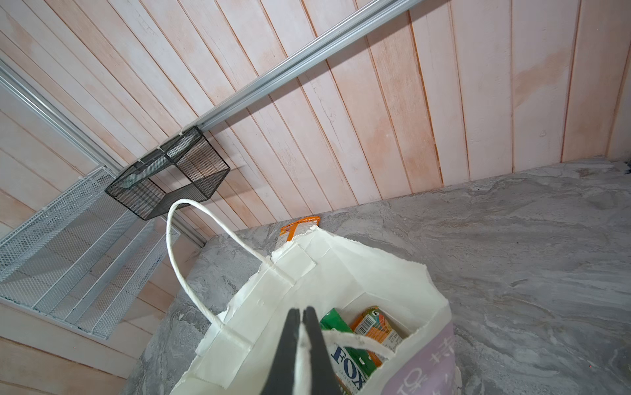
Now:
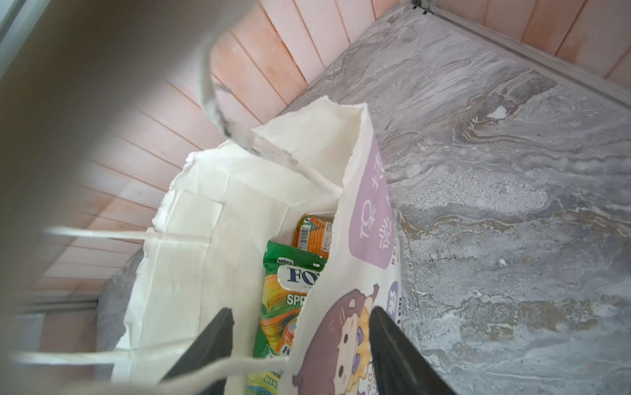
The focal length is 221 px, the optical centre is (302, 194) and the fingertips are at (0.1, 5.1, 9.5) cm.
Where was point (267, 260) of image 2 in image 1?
[324, 322]
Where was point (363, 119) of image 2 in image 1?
[437, 313]
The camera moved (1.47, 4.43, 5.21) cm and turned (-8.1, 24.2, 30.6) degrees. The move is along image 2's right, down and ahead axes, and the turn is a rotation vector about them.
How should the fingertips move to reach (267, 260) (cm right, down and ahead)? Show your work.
Match in image 1: (324, 322)
Lens distortion: small, but non-square pixels can throw off triangulation
Depth by eye ≈ 25.8 cm
Right of the camera ≈ -4.2 cm
Down from the camera ≈ 7.1 cm
From the fingertips = (right, down, depth) - fingertips = (-4.2, 7.1, 25.8) - (0.1, 5.1, 9.5) = (-4.3, 2.0, 16.3) cm
Between the fingers? no
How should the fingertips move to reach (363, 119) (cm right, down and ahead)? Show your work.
Match in image 1: (437, 313)
Lens distortion: small, but non-square pixels can throw off triangulation
Depth by eye ≈ 11.7 cm
Right of the camera ≈ 3.2 cm
Down from the camera ≈ -3.7 cm
From the fingertips = (right, down, depth) - fingertips = (3.2, -3.7, 11.7) - (0.1, 5.1, 9.5) = (3.1, -8.8, 2.2) cm
Between the fingers? no
